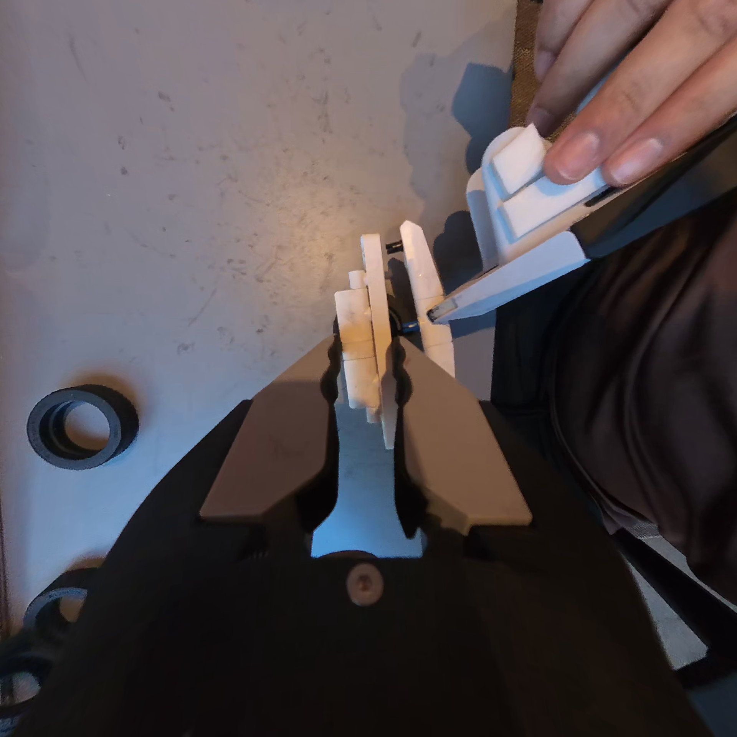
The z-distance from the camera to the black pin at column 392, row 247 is 6 inches.
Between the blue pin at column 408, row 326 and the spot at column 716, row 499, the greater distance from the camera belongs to the spot at column 716, row 499.
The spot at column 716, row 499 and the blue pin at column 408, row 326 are 10 inches apart.
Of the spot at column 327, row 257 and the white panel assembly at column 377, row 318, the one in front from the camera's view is the white panel assembly at column 377, row 318.
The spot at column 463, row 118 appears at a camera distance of 7 inches.
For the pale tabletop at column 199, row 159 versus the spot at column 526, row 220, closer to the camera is the spot at column 526, row 220.
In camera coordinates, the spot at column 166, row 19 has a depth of 6 inches.
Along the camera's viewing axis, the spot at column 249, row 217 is 7 inches out.
